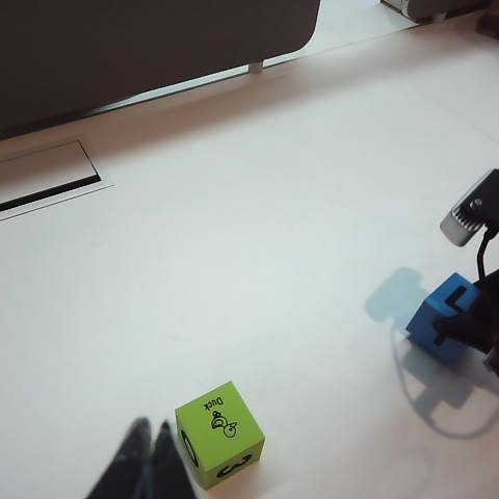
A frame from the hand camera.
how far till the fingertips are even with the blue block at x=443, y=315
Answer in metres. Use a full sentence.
The gripper's remaining advance to be level with the blue block at x=443, y=315 is 0.27 metres.
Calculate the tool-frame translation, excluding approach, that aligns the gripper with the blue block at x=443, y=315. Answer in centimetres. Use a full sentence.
Aligning the claw with the blue block at x=443, y=315 in the gripper's own frame takes 22 centimetres right and 17 centimetres down.
